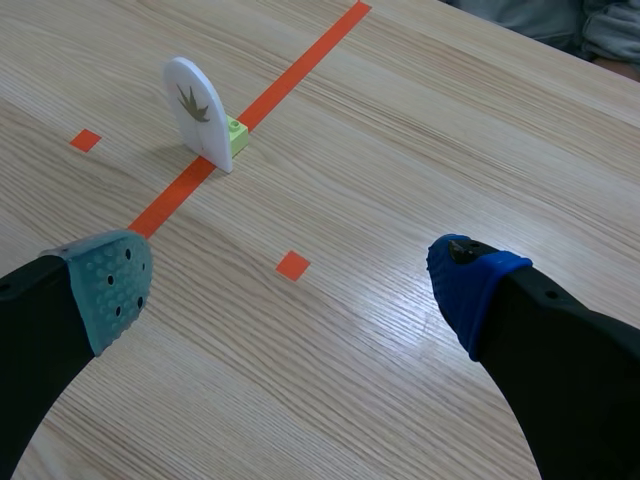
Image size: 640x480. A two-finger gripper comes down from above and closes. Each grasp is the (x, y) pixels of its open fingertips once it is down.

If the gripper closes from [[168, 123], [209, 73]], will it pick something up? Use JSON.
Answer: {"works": true}

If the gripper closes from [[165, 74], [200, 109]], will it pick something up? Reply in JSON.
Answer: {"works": false, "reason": "finger_hits_object"}

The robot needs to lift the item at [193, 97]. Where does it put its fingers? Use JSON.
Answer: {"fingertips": [[174, 124], [215, 76]]}

